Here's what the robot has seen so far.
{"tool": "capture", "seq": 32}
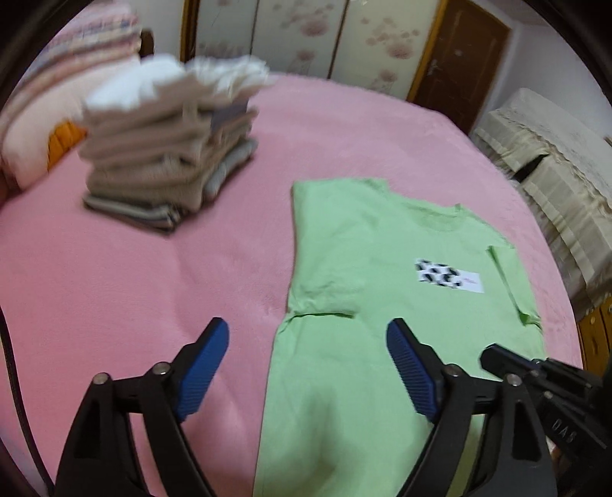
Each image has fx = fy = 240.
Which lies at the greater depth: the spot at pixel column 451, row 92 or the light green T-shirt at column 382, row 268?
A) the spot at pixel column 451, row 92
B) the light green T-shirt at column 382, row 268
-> A) the spot at pixel column 451, row 92
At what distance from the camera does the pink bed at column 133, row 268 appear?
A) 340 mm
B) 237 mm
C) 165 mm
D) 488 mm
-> B) 237 mm
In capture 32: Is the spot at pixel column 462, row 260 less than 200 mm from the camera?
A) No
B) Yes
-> A) No
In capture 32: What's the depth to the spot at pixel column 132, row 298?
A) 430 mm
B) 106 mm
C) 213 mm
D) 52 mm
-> C) 213 mm
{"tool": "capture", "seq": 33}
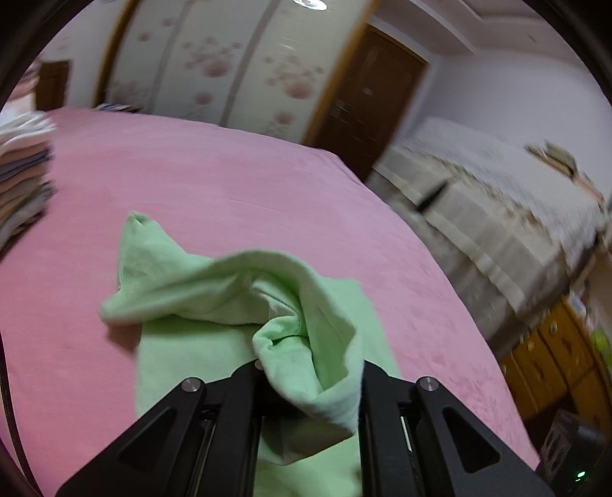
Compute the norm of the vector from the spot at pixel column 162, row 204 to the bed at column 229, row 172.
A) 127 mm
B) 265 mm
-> B) 265 mm
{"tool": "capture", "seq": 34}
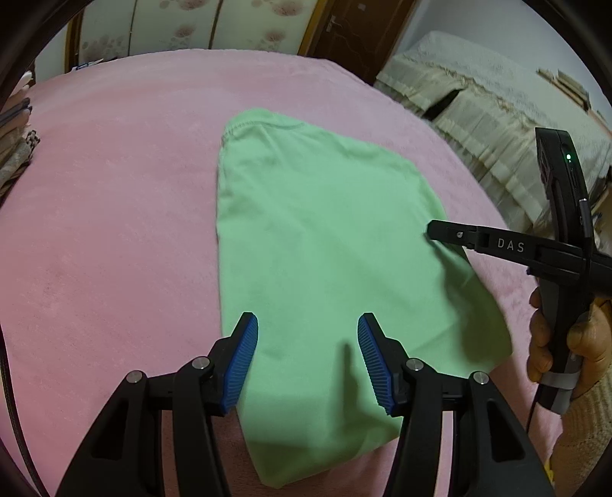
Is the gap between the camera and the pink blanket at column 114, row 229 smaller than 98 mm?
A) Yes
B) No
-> B) No
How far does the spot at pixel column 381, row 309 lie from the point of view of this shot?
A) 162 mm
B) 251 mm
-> A) 162 mm
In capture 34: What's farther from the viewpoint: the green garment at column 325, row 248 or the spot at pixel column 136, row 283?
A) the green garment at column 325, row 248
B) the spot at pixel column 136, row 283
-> A) the green garment at column 325, row 248
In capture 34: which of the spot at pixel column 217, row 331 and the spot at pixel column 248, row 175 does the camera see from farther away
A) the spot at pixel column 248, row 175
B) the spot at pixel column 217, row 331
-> A) the spot at pixel column 248, row 175
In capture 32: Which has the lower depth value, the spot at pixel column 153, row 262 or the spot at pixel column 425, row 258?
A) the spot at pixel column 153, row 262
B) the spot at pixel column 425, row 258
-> A) the spot at pixel column 153, row 262
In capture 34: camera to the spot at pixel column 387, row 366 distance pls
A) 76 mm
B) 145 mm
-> A) 76 mm
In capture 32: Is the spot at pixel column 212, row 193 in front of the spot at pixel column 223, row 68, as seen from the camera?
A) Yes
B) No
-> B) No
